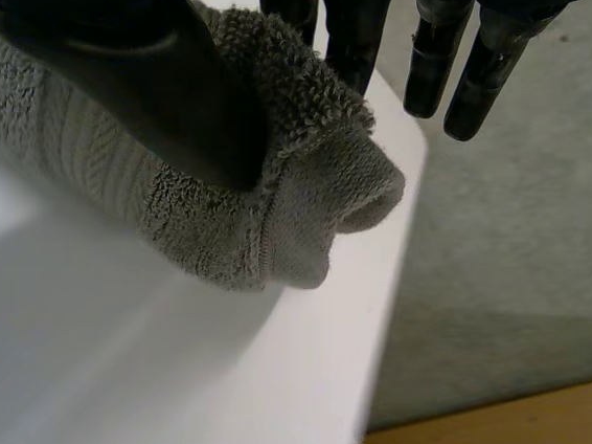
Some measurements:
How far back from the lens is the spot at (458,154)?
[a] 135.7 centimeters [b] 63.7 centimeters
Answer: [b]
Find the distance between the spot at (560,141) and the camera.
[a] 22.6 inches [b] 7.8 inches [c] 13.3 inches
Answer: [a]
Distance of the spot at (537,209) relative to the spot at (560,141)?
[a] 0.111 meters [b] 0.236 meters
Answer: [a]
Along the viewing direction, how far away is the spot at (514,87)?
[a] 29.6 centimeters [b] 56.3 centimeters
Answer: [b]
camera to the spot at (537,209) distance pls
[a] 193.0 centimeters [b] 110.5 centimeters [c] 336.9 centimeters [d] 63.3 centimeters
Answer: [d]
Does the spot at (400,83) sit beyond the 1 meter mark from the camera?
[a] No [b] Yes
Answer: [a]
